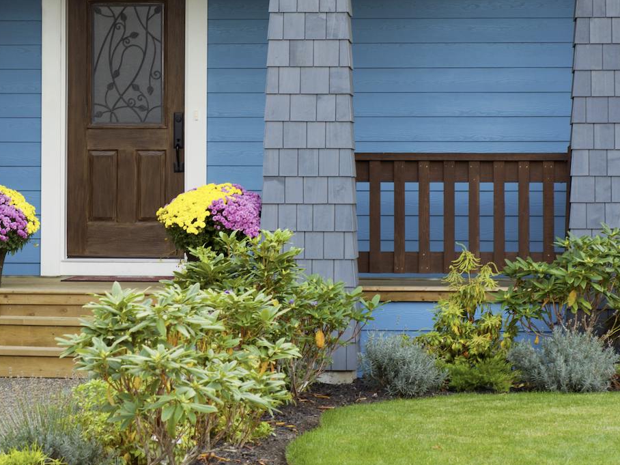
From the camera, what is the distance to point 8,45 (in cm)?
1038

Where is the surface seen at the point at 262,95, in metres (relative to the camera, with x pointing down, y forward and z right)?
(-1.09, 10.44, -0.38)

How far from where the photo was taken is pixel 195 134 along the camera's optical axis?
10367 mm

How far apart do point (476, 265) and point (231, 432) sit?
365 cm

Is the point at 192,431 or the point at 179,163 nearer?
the point at 192,431

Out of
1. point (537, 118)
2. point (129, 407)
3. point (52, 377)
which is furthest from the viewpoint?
point (537, 118)

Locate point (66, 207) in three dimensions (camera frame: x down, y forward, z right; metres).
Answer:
(-0.20, 10.43, -1.96)

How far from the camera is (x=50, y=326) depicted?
9.07 metres

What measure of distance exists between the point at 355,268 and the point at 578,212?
1.64 meters

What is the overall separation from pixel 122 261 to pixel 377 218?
2096 mm

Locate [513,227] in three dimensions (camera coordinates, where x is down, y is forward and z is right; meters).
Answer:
(-0.05, 10.55, 1.59)

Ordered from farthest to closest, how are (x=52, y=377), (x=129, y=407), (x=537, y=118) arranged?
(x=537, y=118) → (x=52, y=377) → (x=129, y=407)

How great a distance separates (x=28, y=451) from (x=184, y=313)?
35.5 inches

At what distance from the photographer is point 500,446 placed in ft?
22.7

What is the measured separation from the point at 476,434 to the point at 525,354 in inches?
77.0

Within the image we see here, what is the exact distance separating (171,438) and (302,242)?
3.77m

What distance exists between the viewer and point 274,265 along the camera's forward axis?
8.30m

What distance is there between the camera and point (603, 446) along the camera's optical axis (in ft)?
22.6

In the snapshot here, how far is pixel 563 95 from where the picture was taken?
34.7ft

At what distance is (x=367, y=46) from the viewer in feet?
34.5

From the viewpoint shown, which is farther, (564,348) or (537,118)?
(537,118)

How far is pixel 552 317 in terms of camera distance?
9391 millimetres
